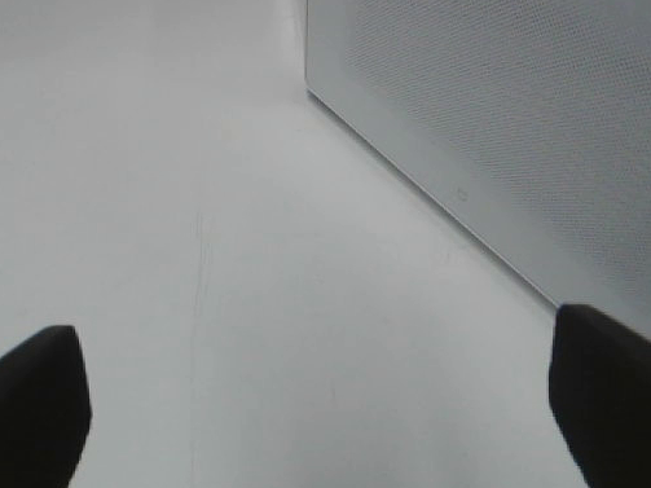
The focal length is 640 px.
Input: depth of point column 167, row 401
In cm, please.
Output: 37.0 centimeters or so.
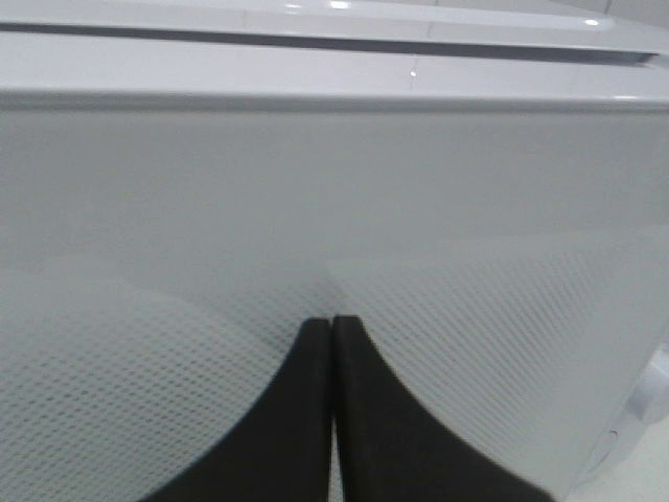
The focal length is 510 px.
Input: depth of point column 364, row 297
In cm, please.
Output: 12.3 centimeters or so.
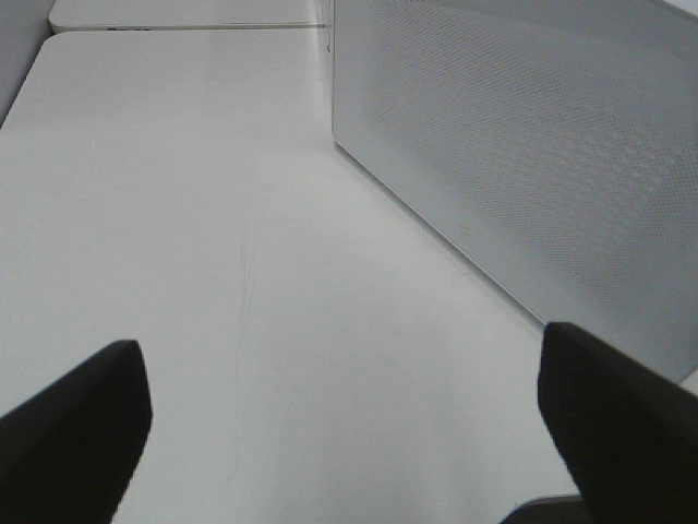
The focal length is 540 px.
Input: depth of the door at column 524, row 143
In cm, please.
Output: 33.3 centimeters or so.
